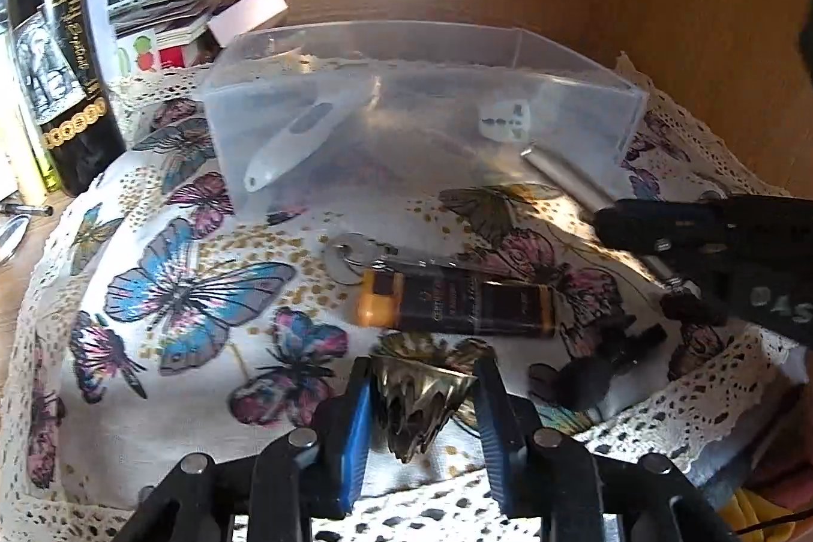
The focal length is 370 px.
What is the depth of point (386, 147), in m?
0.174
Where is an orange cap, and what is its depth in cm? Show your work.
Position in the image: (379, 305)
Endpoints: (374, 326), (384, 270)
Size in the image = sqrt((384 - 374)^2 + (326 - 270)^2) = 57 px
True size ≈ 2.2 cm
Depth = focal length * true size / size in the image = 370 * 2.2 / 57 = 14.3 cm
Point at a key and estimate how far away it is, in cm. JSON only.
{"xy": [345, 263], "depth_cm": 16.1}
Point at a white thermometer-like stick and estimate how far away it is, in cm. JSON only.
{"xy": [294, 140], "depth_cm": 15.4}
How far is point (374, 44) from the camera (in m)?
0.262
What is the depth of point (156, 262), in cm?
14.7
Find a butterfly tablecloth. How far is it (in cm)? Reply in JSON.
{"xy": [198, 296], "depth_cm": 14.0}
